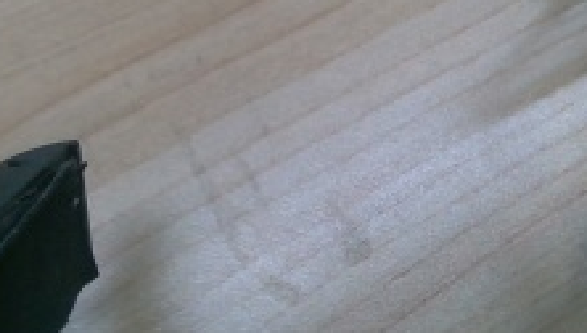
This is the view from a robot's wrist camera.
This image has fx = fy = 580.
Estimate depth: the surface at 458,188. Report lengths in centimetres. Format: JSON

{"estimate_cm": 11.8}

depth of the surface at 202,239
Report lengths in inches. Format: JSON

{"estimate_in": 4.5}

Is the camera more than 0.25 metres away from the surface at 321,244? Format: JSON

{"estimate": false}

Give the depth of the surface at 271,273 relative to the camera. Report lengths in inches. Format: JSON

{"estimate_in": 4.4}

